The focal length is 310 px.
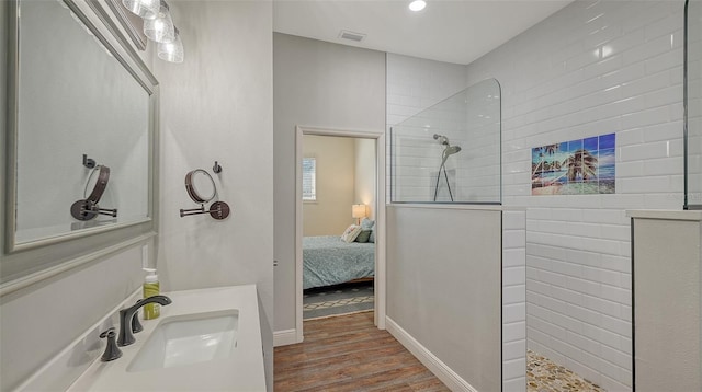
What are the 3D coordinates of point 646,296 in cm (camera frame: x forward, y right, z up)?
(106, 102, -35)

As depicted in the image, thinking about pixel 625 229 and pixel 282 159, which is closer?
pixel 625 229

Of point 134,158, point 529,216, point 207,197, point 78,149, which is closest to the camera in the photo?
point 78,149

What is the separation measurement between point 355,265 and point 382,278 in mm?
1165

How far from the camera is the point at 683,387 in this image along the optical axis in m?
0.95

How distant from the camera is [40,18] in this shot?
78cm

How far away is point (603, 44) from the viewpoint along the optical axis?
2250 mm

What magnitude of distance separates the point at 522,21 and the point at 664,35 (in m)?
1.08

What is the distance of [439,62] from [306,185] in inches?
152

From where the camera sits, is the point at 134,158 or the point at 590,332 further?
the point at 590,332

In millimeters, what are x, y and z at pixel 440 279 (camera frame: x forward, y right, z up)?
(2365, 688, -646)

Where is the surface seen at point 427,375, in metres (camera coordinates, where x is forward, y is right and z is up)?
(2.38, 0.59, -1.39)

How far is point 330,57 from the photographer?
3.12 metres

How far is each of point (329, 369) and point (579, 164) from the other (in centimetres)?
254

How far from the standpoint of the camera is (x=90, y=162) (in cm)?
105

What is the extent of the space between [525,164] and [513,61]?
41.3 inches

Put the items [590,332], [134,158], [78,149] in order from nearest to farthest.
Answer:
[78,149] → [134,158] → [590,332]

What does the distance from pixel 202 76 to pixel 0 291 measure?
156 centimetres

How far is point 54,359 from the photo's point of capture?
809 mm

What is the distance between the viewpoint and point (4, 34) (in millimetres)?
666

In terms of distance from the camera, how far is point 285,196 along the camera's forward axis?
9.73 ft

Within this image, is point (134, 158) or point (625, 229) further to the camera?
point (625, 229)

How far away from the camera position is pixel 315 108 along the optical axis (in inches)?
121
